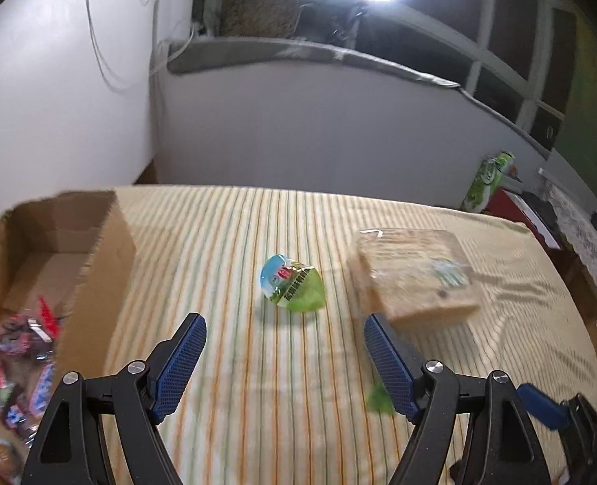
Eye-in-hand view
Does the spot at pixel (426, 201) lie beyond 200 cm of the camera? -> no
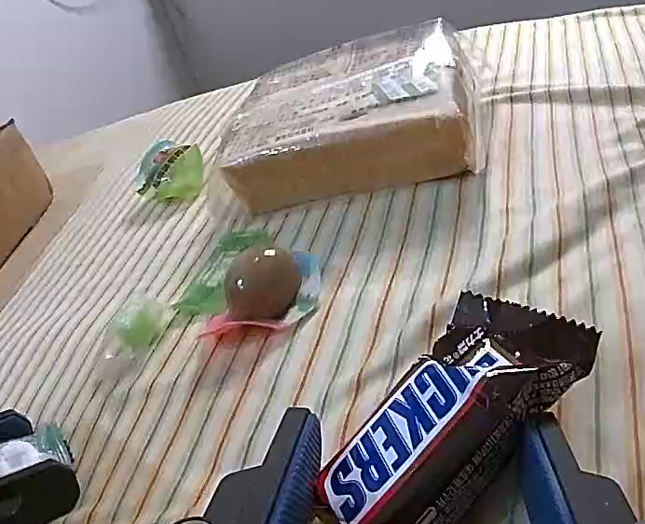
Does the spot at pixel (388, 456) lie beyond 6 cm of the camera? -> yes
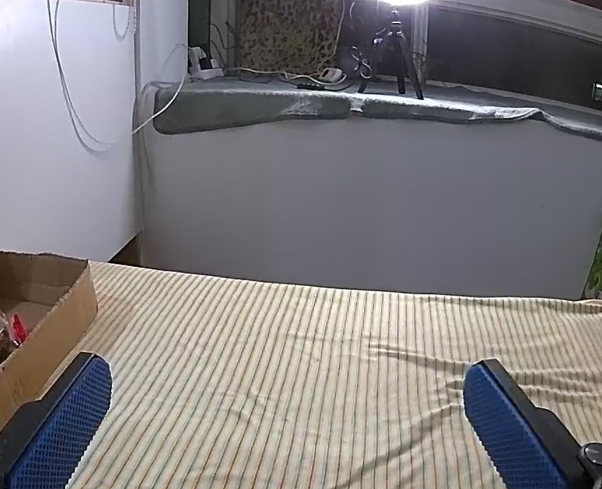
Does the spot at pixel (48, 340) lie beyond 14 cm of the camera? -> yes
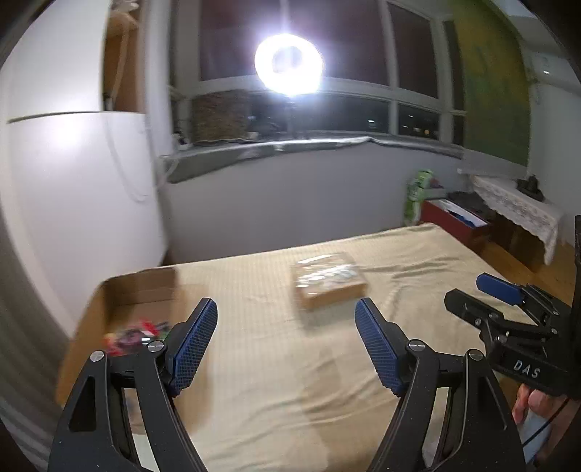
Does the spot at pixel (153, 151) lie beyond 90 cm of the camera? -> no
